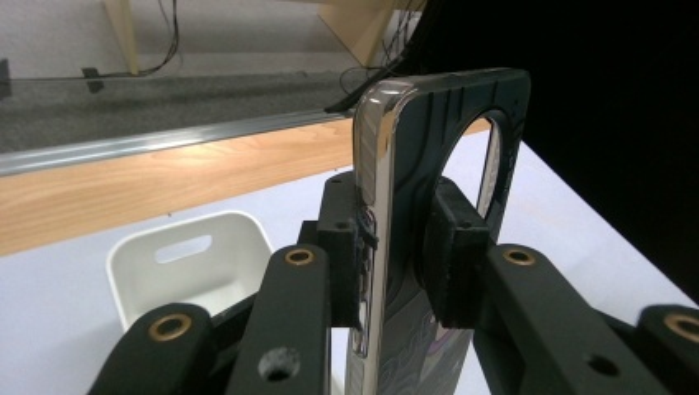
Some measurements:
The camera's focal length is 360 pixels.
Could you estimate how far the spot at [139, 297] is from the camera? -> Depth: 10.5 in.
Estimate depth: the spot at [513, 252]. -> That's 3.0 in.
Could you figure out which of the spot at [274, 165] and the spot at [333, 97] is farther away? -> The spot at [333, 97], I'd say.
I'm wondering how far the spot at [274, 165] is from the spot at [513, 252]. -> Roughly 16.0 in in a straight line.
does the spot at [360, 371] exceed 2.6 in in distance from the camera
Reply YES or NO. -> YES
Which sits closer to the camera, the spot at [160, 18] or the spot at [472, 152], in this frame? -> The spot at [472, 152] is the nearer one.
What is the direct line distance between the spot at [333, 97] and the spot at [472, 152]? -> They're about 48.9 in apart.
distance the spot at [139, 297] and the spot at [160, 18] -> Around 57.0 in.
